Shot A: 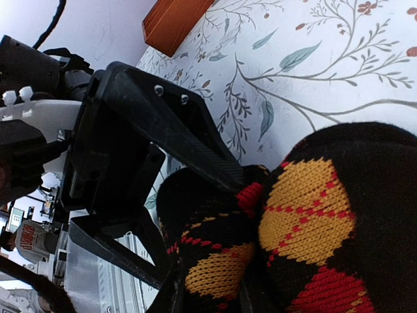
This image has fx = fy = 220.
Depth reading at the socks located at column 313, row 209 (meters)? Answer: About 0.063 m.
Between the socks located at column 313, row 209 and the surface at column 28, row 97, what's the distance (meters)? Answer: About 0.142 m.
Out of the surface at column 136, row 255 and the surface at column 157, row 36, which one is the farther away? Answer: The surface at column 157, row 36.
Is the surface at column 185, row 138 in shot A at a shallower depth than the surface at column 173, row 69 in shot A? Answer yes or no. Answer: Yes.
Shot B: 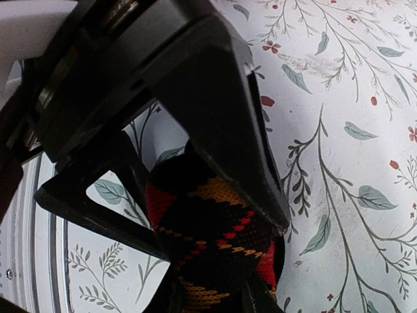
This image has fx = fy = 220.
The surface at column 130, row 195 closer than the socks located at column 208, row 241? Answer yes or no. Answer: No.
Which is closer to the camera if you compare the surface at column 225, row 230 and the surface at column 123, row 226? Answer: The surface at column 225, row 230.
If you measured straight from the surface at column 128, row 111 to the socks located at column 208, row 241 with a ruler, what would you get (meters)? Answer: About 0.072 m.
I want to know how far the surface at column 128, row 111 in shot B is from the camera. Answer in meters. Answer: About 0.104 m.
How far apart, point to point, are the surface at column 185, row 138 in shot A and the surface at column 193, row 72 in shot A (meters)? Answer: About 0.166 m.
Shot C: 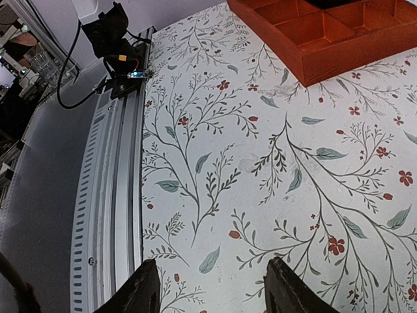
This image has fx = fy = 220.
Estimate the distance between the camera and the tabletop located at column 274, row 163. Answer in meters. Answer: About 0.216 m.
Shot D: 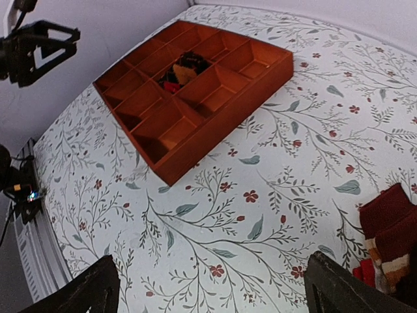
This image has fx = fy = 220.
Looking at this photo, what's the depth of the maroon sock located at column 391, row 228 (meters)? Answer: About 0.165 m.
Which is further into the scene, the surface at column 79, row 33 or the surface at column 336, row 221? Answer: The surface at column 79, row 33.
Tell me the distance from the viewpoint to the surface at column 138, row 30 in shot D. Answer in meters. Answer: About 0.645 m.
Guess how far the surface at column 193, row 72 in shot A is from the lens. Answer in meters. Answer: About 0.233 m.
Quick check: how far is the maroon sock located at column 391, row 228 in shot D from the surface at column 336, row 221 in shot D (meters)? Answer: About 0.065 m.
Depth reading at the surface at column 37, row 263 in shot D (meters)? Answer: About 0.298 m.
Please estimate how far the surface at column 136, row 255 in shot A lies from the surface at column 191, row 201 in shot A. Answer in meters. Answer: About 0.062 m.
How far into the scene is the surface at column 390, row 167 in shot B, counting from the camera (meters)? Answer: About 0.114 m.
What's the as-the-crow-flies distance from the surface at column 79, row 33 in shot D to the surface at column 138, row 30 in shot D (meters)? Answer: About 0.416 m.
